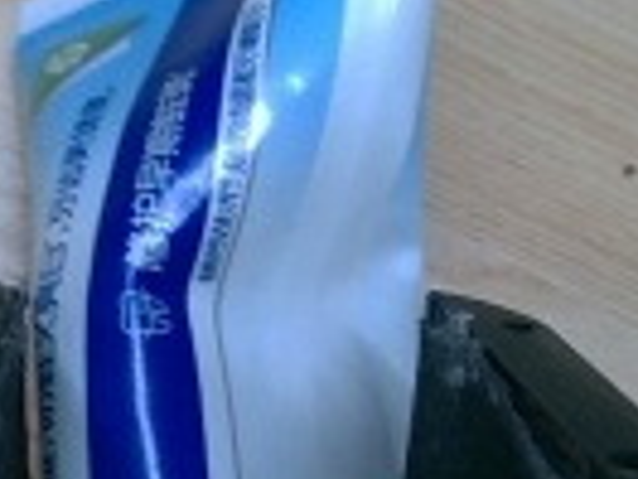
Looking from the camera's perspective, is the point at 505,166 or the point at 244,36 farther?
the point at 505,166

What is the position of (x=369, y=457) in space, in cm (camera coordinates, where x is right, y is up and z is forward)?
(0.4, -1.8, 8.8)

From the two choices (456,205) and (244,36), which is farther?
(456,205)

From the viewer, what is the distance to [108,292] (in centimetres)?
9.4

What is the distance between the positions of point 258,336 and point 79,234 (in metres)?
0.02

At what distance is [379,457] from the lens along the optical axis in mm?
89

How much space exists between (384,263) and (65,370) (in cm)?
2.9

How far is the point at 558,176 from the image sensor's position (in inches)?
6.09

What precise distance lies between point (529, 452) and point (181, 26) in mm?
59

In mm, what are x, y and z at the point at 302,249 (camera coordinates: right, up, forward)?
(-2, -1, 103)

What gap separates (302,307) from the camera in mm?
102

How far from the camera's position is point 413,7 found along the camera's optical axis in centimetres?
11.1

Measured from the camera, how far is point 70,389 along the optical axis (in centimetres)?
8.1

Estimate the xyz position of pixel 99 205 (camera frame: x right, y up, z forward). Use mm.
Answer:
(-21, 3, 99)

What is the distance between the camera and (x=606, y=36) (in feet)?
0.55

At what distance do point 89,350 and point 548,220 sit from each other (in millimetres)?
81

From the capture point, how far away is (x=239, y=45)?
107mm

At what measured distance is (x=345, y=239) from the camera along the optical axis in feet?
0.31

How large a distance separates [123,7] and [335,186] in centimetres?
3.9
